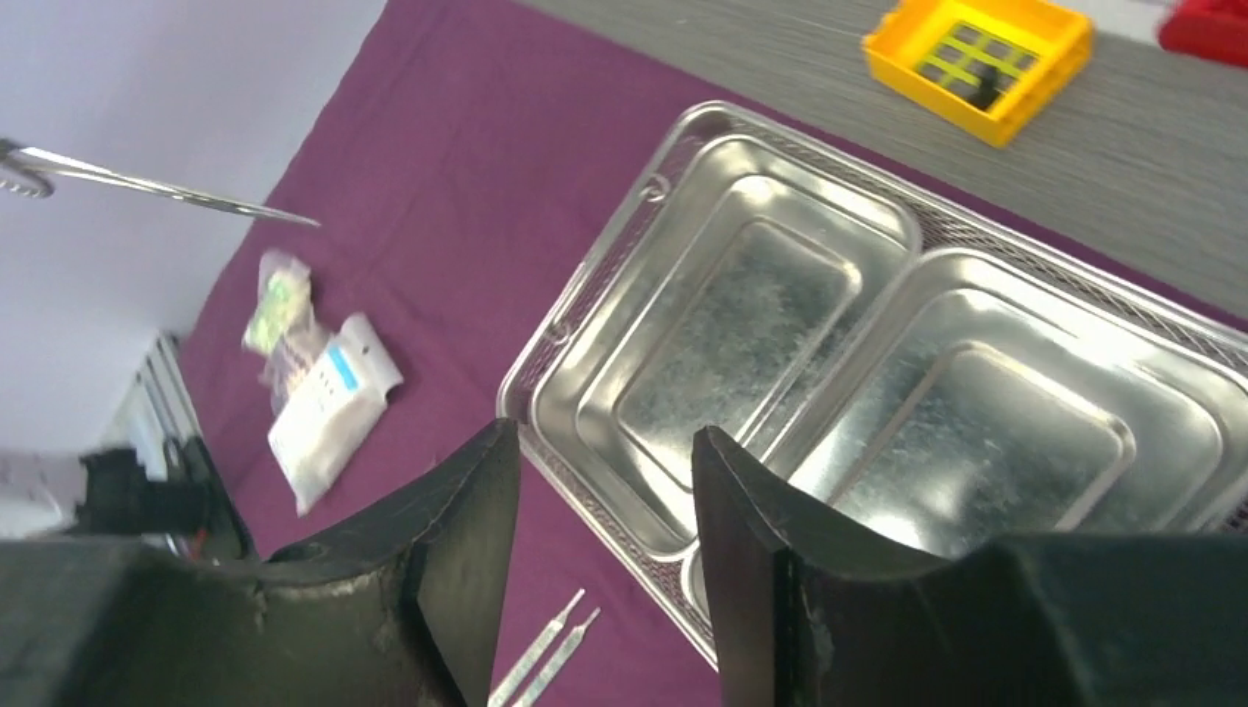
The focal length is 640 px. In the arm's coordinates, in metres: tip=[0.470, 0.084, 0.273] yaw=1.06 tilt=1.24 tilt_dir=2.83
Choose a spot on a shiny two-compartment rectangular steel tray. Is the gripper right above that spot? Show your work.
Shiny two-compartment rectangular steel tray: pixel (717, 324)
Where the gripper would land: (834, 510)
Error right in the image ≈ -0.062 m
Error up in the image ≈ 0.123 m
Image right, in the arm's axes = (cos(yaw), sin(yaw)) = (cos(1.06), sin(1.06)) = (0.489, 0.872)
Image up, in the arm's axes = (-sin(yaw), cos(yaw)) = (-0.872, 0.489)
Move = error right * image right + error up * image up = -0.062 * (0.489, 0.872) + 0.123 * (-0.872, 0.489) = (-0.138, 0.006) m
Target = tip + move = (0.470, 0.084) + (-0.138, 0.006) = (0.332, 0.090) m
Distance to move = sqrt((-0.138)^2 + 0.006^2) = 0.138 m
Lined up (within 0.02 m)? 0.138 >= 0.02, so no
